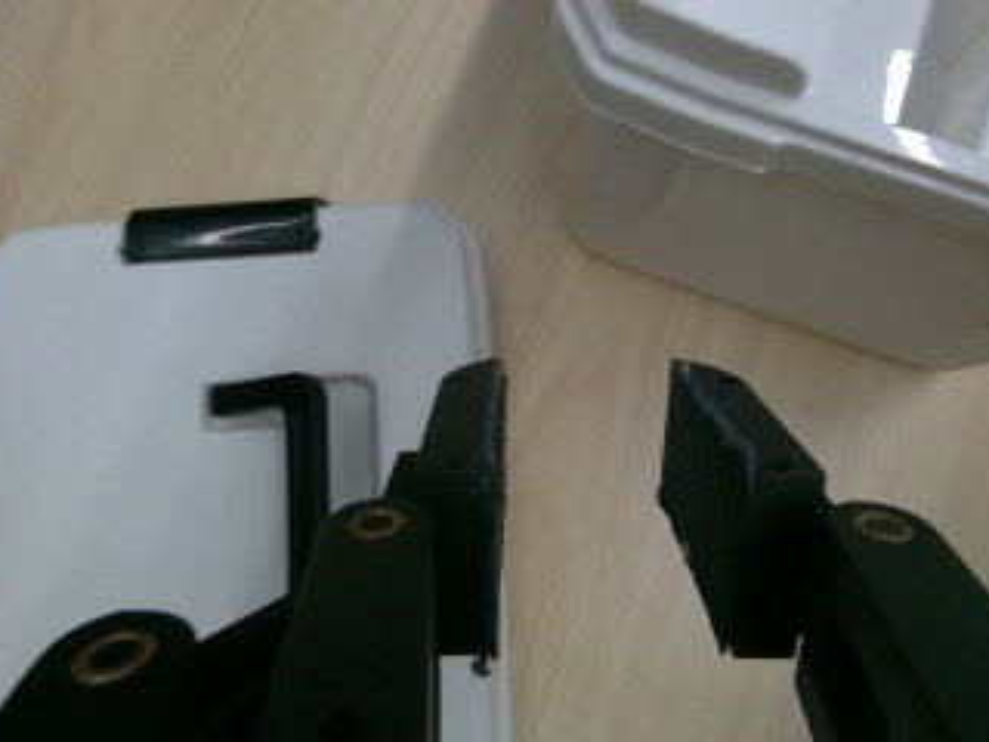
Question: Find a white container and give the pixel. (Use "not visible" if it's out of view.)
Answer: <860, 199>

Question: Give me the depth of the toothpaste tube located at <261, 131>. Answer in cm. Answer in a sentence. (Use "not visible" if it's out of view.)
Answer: not visible

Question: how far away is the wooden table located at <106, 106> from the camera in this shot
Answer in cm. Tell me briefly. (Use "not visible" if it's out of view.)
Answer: 27.6 centimetres from the camera.

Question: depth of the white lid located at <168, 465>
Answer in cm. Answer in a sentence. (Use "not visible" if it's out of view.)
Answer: The depth is 22.2 centimetres.

